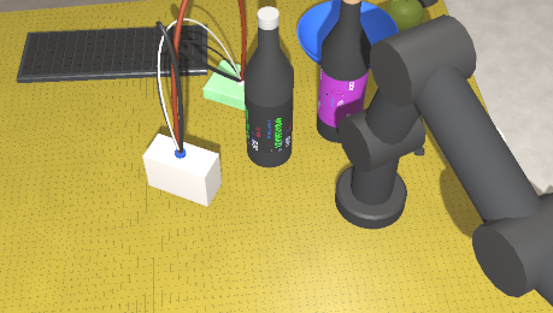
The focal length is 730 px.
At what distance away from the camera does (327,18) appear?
1406mm

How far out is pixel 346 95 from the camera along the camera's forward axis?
1160 millimetres

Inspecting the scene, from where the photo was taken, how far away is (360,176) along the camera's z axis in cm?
108.9

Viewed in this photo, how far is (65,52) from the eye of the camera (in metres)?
1.368

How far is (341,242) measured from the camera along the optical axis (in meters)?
1.131

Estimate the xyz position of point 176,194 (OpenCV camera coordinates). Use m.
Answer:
(-0.162, 0.062, 1.179)

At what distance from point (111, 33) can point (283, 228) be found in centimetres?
54.8

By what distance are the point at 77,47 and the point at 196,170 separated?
0.436 meters

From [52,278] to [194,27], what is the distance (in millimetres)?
573

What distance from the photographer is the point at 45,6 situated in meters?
2.480

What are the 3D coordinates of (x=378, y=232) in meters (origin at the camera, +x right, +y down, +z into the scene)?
(0.157, 0.117, 1.142)

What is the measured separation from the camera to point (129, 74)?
133.7cm

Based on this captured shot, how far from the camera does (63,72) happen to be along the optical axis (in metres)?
1.337
